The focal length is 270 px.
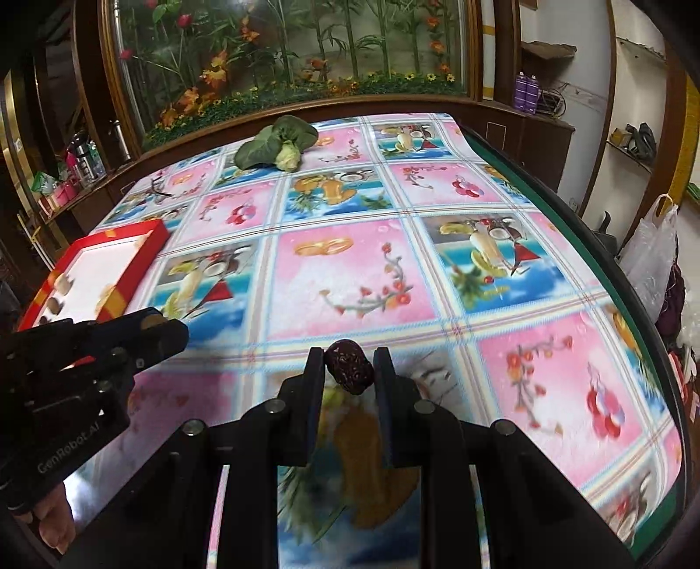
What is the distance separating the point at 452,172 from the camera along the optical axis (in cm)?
32.7

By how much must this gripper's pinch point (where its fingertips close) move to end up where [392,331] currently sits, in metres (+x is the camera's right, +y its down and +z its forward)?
(0.029, -0.009, 0.043)

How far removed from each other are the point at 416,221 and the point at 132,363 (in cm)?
24.9

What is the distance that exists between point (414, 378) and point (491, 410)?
51 millimetres

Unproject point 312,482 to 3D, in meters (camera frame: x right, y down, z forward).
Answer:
(-0.018, 0.100, 0.112)

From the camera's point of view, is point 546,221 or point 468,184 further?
point 468,184

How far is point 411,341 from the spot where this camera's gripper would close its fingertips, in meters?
0.054

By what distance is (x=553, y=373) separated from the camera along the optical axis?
0.435 feet

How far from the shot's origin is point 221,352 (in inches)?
6.73

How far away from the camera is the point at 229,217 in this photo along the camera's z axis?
0.293 meters

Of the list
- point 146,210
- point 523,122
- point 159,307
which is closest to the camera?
point 159,307

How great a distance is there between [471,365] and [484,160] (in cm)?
35.7

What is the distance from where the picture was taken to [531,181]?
293 mm

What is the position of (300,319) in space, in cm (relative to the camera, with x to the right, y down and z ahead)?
(-3.2, 2.1, 18.5)

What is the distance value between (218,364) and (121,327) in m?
0.074

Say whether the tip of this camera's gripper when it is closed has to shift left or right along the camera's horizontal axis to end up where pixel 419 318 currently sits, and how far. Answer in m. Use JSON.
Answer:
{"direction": "right", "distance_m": 0.048}

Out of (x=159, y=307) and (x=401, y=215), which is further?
(x=401, y=215)

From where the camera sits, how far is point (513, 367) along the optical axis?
14.2cm

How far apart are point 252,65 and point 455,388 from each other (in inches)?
51.90

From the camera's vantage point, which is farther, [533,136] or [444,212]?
[533,136]

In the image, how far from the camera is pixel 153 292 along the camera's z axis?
0.727 ft

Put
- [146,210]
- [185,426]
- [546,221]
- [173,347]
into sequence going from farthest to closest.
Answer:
[146,210]
[546,221]
[173,347]
[185,426]

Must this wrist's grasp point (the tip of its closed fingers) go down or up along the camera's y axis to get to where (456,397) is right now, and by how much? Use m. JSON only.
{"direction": "down", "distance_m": 0.026}

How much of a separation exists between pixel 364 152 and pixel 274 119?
84.4 centimetres

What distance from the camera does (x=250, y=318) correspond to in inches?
7.44

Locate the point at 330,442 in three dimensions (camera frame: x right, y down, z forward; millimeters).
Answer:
(-9, 82, 127)

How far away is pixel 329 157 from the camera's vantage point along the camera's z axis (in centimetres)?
38.9
